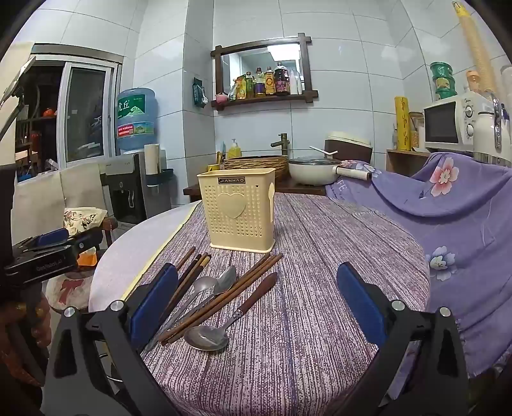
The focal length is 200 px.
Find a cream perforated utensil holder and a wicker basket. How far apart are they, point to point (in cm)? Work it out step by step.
Cream perforated utensil holder: pixel (237, 197), depth ~ 35.4 cm
Wicker basket: pixel (249, 162), depth ~ 99.2 cm
Offset in the image plane ~ 20.9 cm
Depth offset = 99.2 - 35.4 = 63.8 cm
Total distance = sqrt(offset in the image plane**2 + depth offset**2) = sqrt(20.9**2 + 63.8**2) = 67.1 cm
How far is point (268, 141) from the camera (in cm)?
135.6
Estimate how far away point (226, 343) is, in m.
0.173
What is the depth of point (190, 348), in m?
0.169
